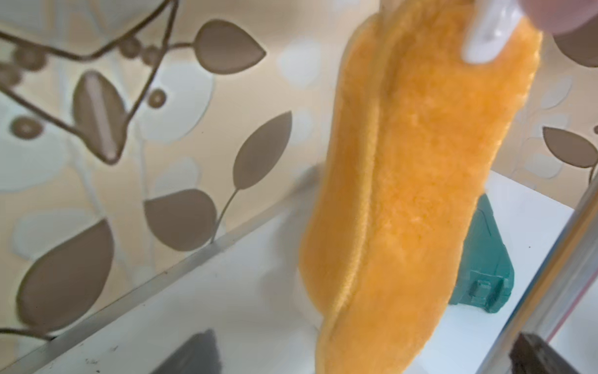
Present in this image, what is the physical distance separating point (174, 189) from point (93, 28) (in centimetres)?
15.8

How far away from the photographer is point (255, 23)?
0.37 metres

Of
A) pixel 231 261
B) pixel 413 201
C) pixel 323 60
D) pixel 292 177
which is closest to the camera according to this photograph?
pixel 413 201

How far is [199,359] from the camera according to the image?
96mm

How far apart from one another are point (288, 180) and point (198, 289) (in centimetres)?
19.3

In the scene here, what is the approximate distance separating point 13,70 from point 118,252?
0.17 meters

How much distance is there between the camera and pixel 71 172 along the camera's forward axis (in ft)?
1.03

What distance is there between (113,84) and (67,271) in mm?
163

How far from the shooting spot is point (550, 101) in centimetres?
53.9

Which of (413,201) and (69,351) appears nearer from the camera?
(413,201)

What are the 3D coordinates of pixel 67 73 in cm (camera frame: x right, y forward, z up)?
(-16.7, 28.1, 8.1)

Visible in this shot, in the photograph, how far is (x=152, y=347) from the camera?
342 mm

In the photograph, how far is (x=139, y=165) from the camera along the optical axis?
0.35 m

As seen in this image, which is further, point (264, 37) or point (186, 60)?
point (264, 37)

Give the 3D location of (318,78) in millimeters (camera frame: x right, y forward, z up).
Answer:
(32, 471, 147)

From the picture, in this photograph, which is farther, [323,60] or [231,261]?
[323,60]

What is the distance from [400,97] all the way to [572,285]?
0.428 ft

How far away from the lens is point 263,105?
42.4 cm

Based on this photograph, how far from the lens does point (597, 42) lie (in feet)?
1.49

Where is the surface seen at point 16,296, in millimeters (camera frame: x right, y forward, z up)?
(-221, 327, -80)

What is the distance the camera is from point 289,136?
0.48m

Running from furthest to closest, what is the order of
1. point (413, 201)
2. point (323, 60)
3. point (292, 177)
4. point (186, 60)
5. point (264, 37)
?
1. point (292, 177)
2. point (323, 60)
3. point (264, 37)
4. point (186, 60)
5. point (413, 201)

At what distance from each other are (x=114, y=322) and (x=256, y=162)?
210mm
